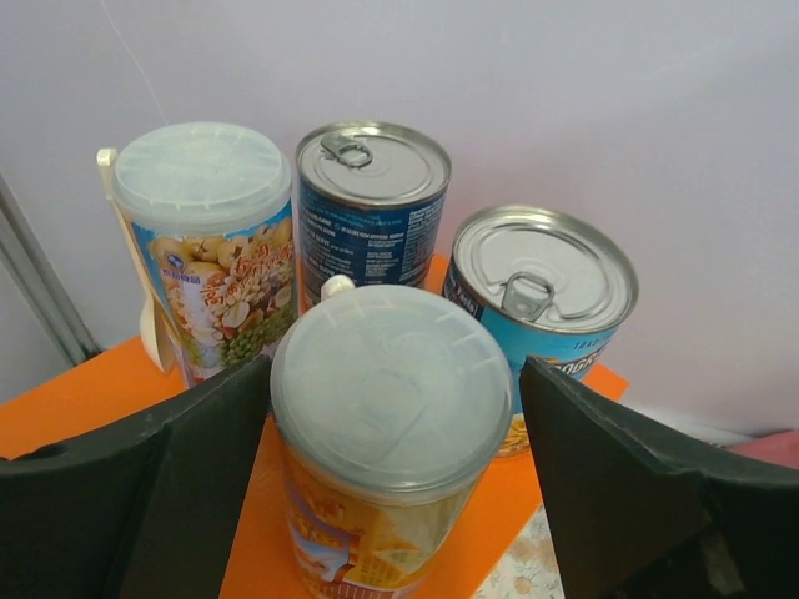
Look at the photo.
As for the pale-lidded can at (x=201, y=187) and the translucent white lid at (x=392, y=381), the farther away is the pale-lidded can.
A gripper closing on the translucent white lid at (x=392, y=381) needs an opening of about 6 centimetres.
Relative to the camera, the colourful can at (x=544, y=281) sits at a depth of 22 centimetres.
